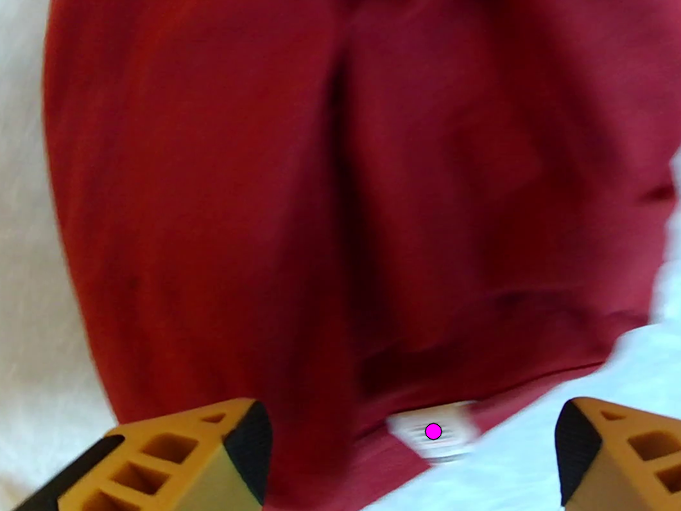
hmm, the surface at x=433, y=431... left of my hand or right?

Right

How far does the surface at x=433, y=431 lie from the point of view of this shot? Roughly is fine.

127 mm

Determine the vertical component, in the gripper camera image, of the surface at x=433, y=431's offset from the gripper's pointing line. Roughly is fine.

Down 44 mm

